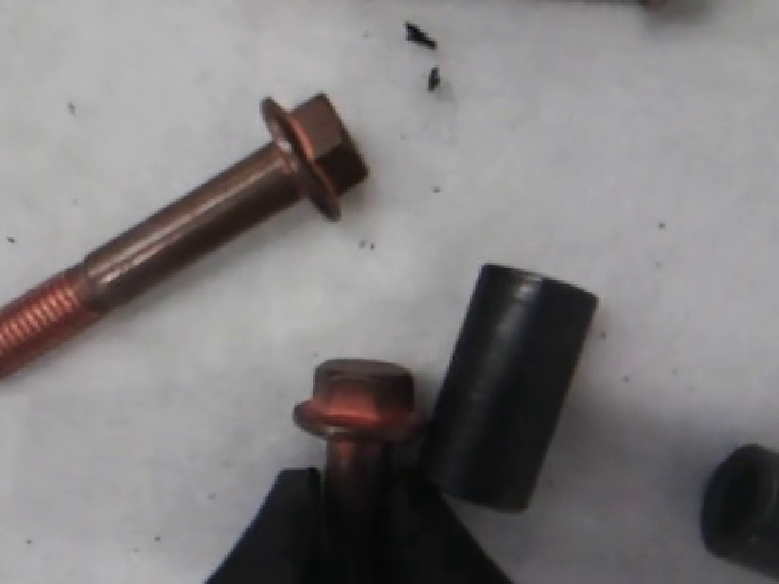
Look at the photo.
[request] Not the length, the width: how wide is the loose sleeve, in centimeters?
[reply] The breadth of the loose sleeve is about 1.7cm.
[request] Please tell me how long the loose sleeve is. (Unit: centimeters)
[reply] Lengthwise, the loose sleeve comes in at around 3.3cm.
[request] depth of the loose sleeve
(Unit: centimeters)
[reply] The camera is separated from the loose sleeve by 10.3cm.
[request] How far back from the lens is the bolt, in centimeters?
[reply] The photo places the bolt at a depth of 10.2cm.
